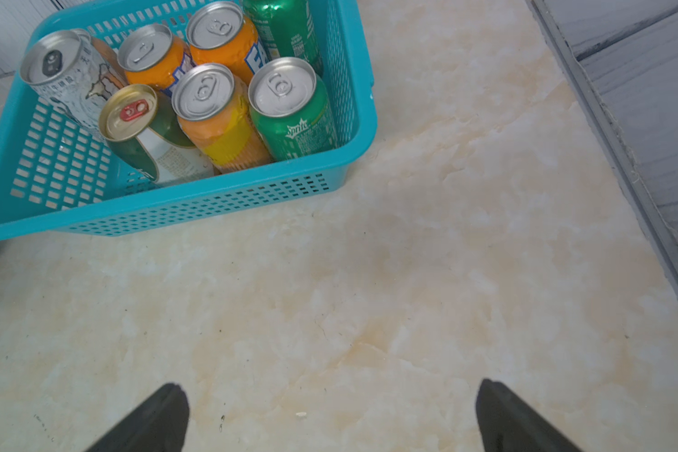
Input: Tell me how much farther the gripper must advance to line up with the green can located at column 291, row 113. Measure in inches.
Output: 6.5 in or so.
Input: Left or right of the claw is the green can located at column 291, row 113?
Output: My answer: left.
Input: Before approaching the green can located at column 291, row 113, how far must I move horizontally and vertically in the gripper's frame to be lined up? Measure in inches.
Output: The in-plane displacement from the gripper axis to the green can located at column 291, row 113 amounts to 1.3 in to the left and 1.9 in up.
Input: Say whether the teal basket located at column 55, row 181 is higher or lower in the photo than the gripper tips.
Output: The teal basket located at column 55, row 181 is higher in the photo.
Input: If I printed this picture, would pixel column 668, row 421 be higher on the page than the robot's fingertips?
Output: No.
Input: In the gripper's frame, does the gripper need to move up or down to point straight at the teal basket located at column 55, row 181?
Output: Move the gripper down.
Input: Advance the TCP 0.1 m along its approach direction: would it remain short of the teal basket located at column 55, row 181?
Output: Yes.
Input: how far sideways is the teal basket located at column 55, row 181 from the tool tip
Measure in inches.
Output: 11.2 in to the left, roughly.
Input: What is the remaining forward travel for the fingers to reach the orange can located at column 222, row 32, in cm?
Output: I'd say 23.8 cm.
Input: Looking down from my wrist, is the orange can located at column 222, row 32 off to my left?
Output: Yes.
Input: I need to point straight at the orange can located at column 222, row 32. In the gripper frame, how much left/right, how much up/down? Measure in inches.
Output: You'd move 3.9 in to the left and 4.0 in up.
